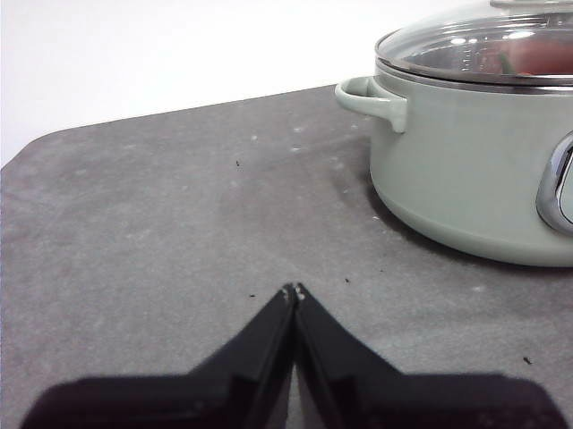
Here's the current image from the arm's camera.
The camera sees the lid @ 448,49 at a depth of 38 cm.
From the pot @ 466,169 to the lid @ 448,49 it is 18 cm.
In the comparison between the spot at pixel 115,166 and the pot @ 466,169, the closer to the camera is the pot @ 466,169.
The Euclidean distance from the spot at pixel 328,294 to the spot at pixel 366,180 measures 18 cm.
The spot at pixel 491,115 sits 24 cm from the camera.
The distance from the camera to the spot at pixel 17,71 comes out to 67 cm.
